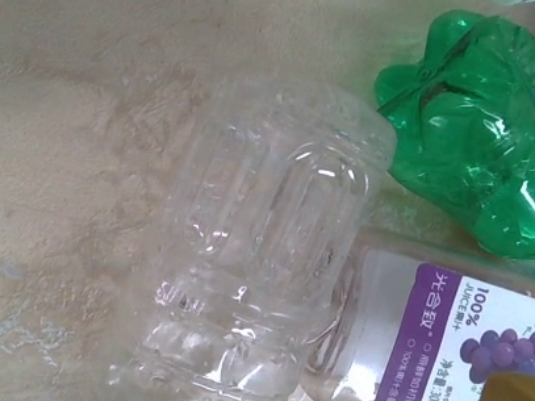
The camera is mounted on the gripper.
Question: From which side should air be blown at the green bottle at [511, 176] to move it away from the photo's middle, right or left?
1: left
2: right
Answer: 1

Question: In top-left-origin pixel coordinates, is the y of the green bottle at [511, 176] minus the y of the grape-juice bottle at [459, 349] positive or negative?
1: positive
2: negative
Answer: 2

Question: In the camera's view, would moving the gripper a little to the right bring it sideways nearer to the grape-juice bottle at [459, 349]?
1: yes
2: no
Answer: 1

